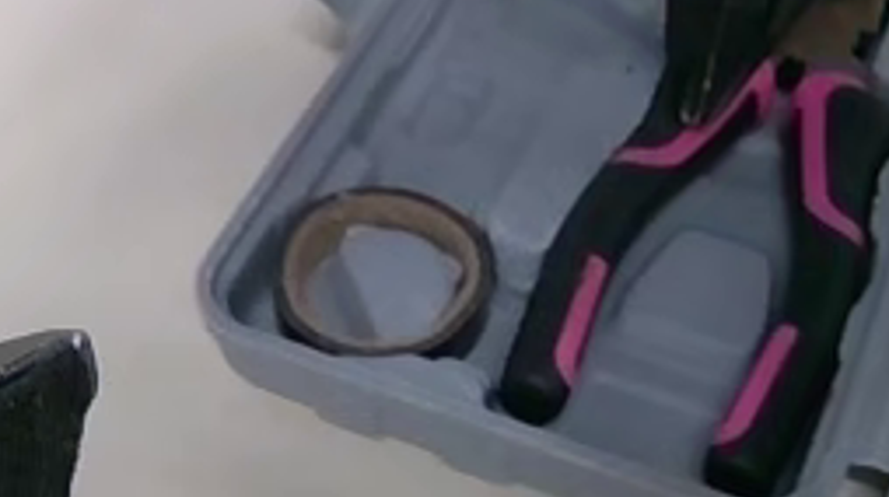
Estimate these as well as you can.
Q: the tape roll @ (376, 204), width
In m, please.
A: 0.04 m wide.
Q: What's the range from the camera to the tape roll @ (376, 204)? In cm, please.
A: The camera is 27 cm from the tape roll @ (376, 204).
